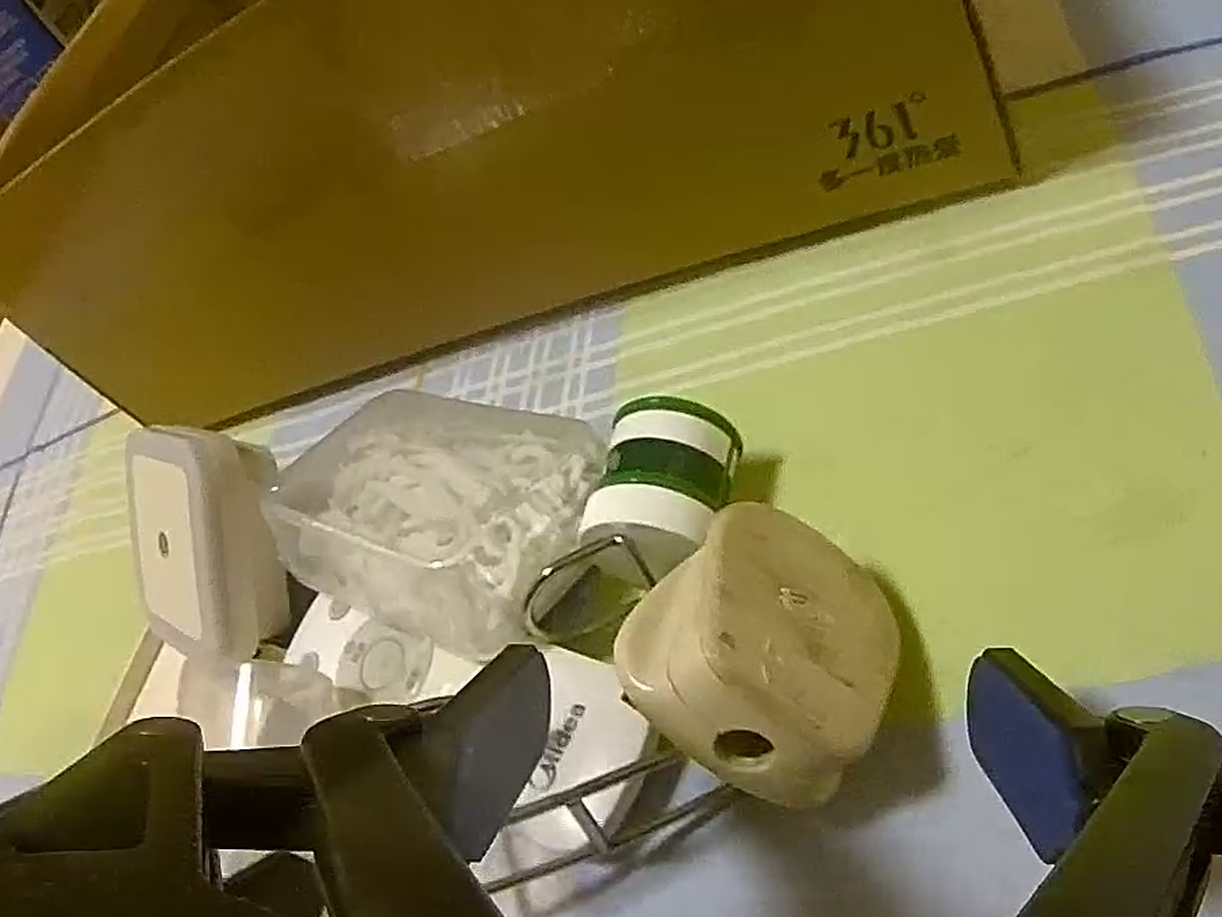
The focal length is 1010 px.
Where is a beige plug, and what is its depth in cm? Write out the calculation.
Position in the image: (763, 651)
Edges: (667, 574), (870, 740)
Size in the image = sqrt((870 - 667)**2 + (740 - 574)**2) = 262 px
Real size ~ 4.5 cm
Distance = focal length * real size / size in the image = 1010 * 4.5 / 262 = 17.3 cm
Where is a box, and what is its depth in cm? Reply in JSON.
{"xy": [598, 4], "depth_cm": 20.7}
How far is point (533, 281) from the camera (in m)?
0.282
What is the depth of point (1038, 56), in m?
0.279
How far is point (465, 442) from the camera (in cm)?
24.0
